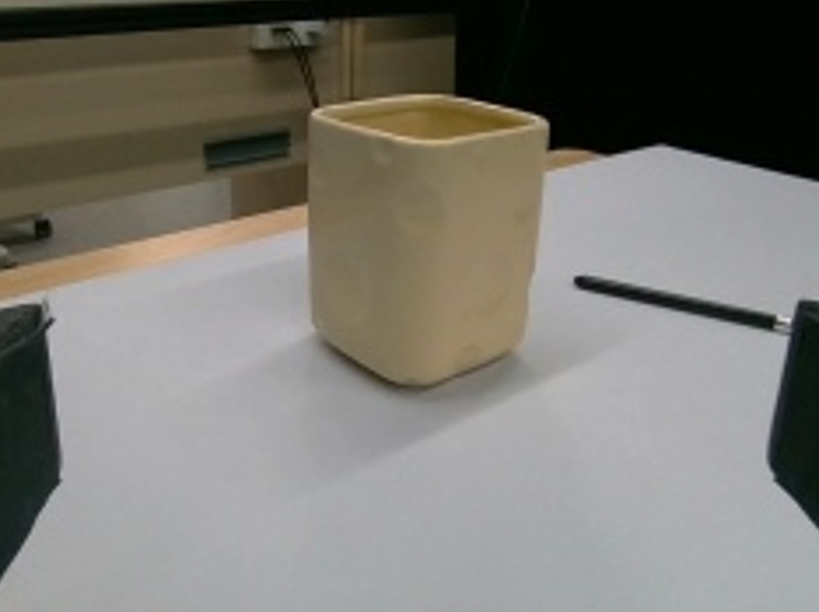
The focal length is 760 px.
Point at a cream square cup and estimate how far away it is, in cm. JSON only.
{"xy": [425, 159], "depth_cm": 27.8}
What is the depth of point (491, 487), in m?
0.269
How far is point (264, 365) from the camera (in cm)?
34.8
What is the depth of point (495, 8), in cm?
148.0
